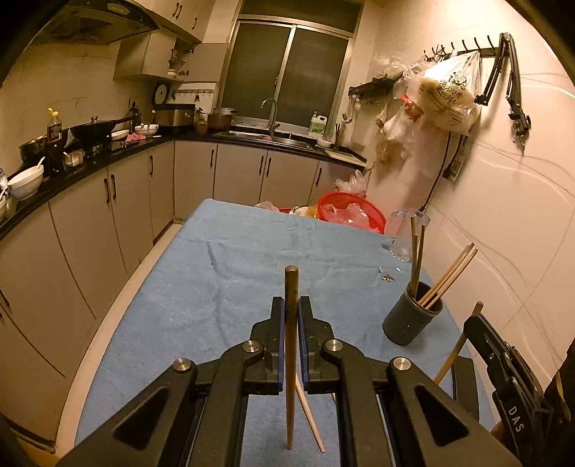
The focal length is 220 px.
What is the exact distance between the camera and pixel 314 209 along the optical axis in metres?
0.984

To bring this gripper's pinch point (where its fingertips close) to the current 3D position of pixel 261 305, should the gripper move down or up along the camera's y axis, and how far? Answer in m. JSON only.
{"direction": "down", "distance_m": 0.066}

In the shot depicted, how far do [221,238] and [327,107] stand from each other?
191.3cm

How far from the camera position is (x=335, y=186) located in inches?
61.86

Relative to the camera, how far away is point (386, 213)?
1096 mm

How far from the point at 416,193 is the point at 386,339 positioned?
742mm

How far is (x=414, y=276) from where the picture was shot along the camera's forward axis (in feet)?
0.994

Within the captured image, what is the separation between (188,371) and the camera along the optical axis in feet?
0.200

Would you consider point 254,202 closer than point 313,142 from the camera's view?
Yes

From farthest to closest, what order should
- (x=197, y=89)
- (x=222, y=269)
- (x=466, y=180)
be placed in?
(x=197, y=89) → (x=466, y=180) → (x=222, y=269)

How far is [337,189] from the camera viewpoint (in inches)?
55.64

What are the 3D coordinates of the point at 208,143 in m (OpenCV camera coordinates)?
(-0.562, -0.739, 1.389)

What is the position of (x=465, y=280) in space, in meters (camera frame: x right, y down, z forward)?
(0.549, 0.105, 0.509)

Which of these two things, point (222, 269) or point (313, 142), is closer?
point (222, 269)

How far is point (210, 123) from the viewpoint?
5.234ft

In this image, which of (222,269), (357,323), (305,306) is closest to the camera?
(305,306)

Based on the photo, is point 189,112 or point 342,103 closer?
point 189,112

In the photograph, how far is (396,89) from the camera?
74.9 centimetres

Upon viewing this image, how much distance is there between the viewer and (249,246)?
1.628 ft

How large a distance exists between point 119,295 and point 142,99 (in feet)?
5.199

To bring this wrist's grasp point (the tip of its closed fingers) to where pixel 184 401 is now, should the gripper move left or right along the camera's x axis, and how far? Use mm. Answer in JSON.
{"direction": "left", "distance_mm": 32}

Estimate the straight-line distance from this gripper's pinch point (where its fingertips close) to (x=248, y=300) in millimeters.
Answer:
254

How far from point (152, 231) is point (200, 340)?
1.411 m

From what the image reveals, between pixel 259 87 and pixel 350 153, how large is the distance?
1.061 meters

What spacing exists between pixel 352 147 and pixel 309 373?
1.950 m

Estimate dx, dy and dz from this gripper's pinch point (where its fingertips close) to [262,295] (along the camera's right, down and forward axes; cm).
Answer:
(-4.3, 5.3, 25.5)

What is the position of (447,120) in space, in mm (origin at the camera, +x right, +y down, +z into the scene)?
(525, -411, 484)
